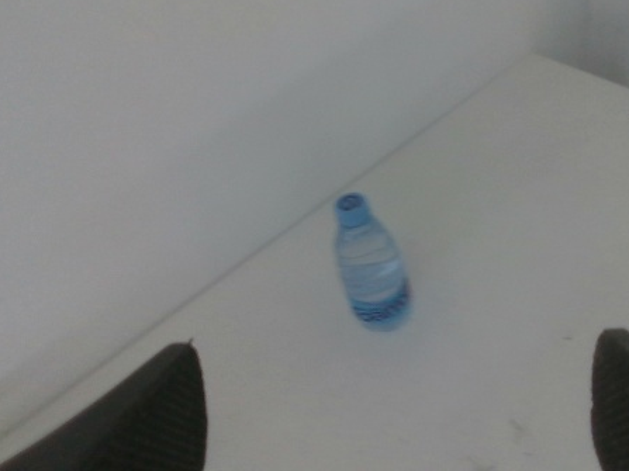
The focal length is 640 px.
Input: my fingertips and the round blue cap: how far apart?
A) 16.9 inches
B) 153.0 inches
C) 73.4 inches
D) 35.2 inches
Output: A
